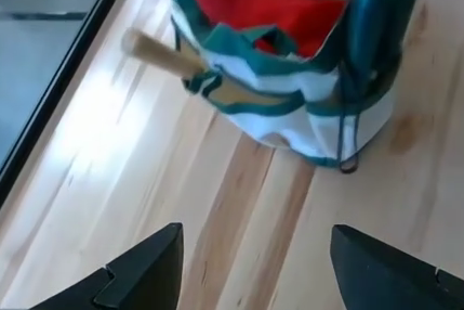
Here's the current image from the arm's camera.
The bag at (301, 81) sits 5.5 inches from the gripper's fingertips.
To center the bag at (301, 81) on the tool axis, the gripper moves 1.5 inches right and 1.6 inches up.
